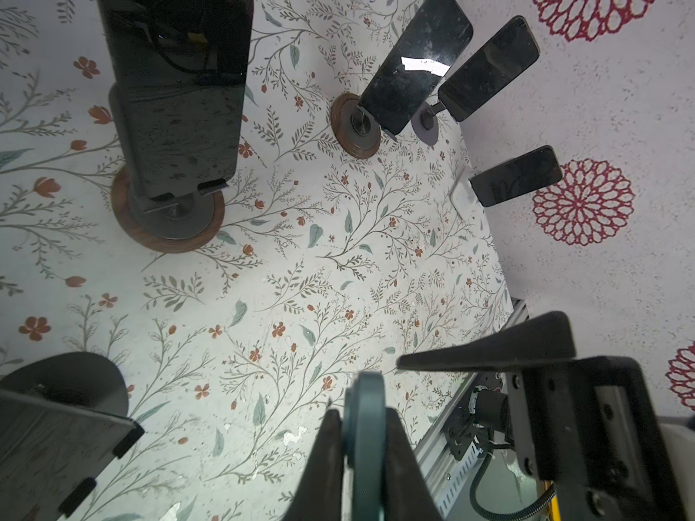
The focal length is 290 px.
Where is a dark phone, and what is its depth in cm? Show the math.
Position in the image: (529, 172)
Edges: (509, 160), (523, 194)
Span in pixels = √((523 - 509)² + (194 - 160)²) = 37 px
Physical span ≈ 6.8 cm
Distance from the camera = focal length · physical span / span in pixels = 290 · 6.8 / 37 = 53.3 cm
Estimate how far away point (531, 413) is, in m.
0.158
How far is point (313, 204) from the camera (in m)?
0.393
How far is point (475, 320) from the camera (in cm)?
61.1
